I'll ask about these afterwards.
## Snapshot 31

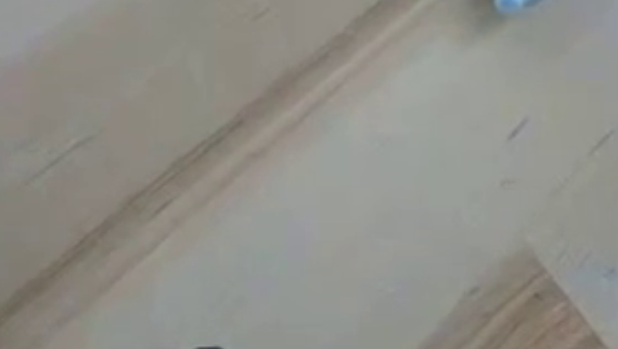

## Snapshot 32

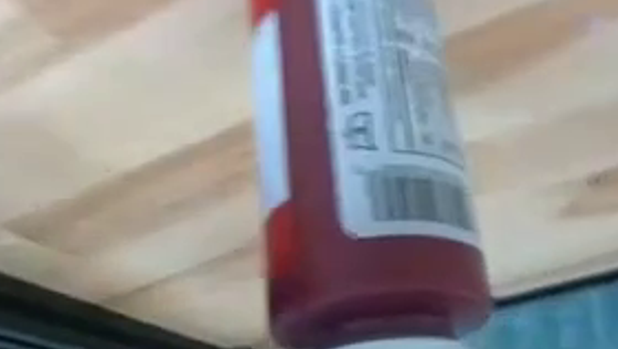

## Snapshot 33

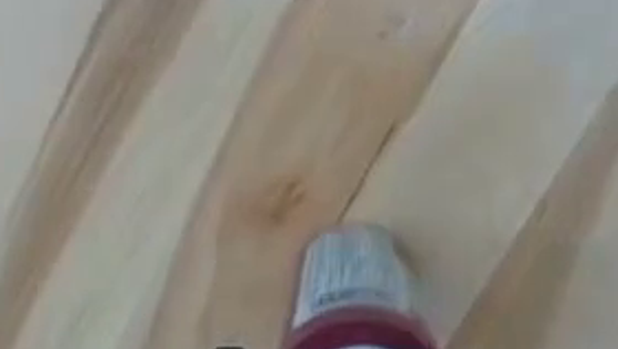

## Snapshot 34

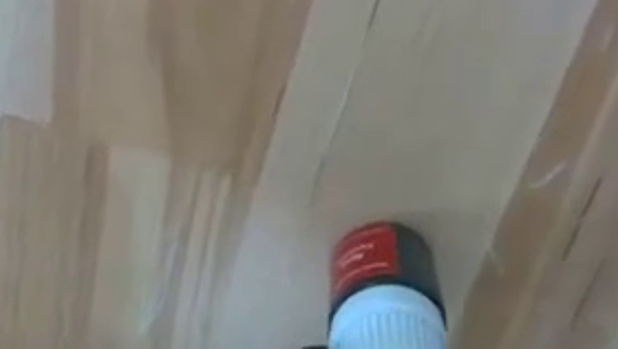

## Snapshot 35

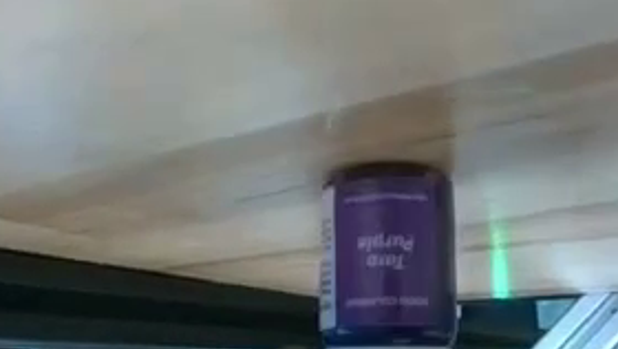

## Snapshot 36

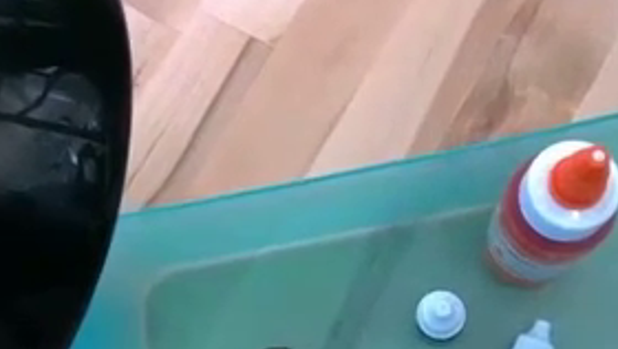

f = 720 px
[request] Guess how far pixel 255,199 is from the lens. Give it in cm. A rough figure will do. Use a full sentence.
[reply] The distance between the lens and pixel 255,199 is 28 cm.
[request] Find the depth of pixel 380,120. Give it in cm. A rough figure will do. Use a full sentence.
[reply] Pixel 380,120 lies at roughly 32 cm from the camera.
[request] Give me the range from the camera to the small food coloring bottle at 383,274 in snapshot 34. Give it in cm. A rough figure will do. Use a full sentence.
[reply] The range from the camera to the small food coloring bottle at 383,274 in snapshot 34 is 11 cm.
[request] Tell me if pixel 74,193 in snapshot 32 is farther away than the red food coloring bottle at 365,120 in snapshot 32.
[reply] yes
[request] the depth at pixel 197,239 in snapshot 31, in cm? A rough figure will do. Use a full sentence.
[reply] From where the picture was taken, pixel 197,239 in snapshot 31 is about 13 cm away.
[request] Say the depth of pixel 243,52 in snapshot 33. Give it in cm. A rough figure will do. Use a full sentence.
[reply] Relative to the camera, pixel 243,52 in snapshot 33 sits at a depth of 20 cm.
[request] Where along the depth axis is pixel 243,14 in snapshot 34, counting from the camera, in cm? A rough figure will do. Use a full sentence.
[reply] Pixel 243,14 in snapshot 34 sits 11 cm from the camera.
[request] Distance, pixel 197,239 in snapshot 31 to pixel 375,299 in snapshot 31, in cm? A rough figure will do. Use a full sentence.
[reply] Taking depth into account, pixel 197,239 in snapshot 31 and pixel 375,299 in snapshot 31 are 4 cm apart.
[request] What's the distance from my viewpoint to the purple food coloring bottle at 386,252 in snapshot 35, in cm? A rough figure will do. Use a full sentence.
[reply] The distance between the lens and the purple food coloring bottle at 386,252 in snapshot 35 is 9 cm.
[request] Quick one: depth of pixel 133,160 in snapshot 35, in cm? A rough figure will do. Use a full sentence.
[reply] Relative to the camera, pixel 133,160 in snapshot 35 sits at a depth of 10 cm.
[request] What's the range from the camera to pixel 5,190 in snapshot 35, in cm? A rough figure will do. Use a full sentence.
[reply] As far as I can tell, pixel 5,190 in snapshot 35 is 11 cm from the camera.
